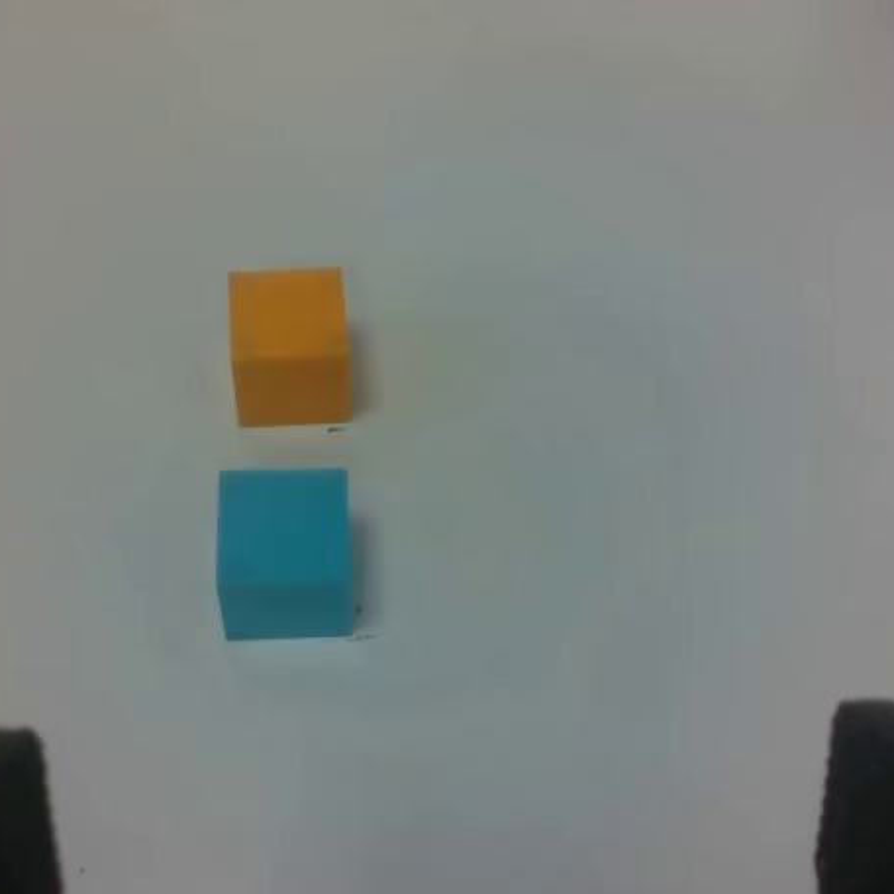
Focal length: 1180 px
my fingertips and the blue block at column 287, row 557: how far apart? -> 24.1 centimetres
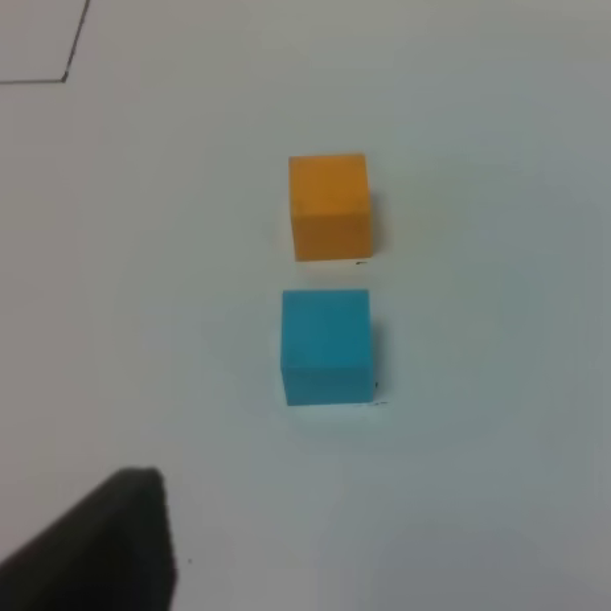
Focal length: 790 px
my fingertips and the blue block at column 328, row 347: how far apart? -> 24.0 centimetres
